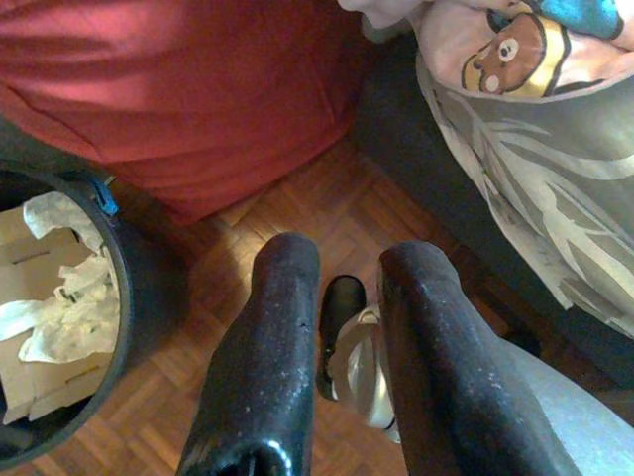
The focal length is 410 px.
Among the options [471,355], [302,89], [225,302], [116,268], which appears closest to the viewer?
[471,355]

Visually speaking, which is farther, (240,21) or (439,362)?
(240,21)

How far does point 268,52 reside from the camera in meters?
0.37

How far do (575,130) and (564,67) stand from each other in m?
0.08

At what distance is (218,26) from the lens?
0.30 m

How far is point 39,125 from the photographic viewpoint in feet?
1.01

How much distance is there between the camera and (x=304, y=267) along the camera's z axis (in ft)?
0.28

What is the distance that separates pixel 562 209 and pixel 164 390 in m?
0.60

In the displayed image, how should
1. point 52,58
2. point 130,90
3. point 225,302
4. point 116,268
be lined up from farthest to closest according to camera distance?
point 225,302 > point 116,268 > point 130,90 > point 52,58

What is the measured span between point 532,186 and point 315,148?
336 mm

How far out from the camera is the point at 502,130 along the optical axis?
319 millimetres

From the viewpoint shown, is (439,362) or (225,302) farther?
(225,302)

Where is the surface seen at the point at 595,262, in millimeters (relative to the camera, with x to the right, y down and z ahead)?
(251, 21, 351)

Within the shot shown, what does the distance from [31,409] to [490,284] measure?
2.124 feet

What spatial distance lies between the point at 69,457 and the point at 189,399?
21.0cm

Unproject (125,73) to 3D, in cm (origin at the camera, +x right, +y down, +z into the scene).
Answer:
(-13.6, -11.8, 28.3)

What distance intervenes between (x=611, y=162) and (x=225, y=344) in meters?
0.31

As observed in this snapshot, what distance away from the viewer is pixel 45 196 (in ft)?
1.44

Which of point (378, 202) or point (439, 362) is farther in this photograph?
point (378, 202)

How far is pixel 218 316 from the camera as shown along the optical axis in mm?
641

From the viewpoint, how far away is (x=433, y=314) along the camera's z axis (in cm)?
6.9

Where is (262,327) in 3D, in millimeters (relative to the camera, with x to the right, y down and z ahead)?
(-9, 15, 65)

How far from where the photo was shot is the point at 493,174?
0.37m
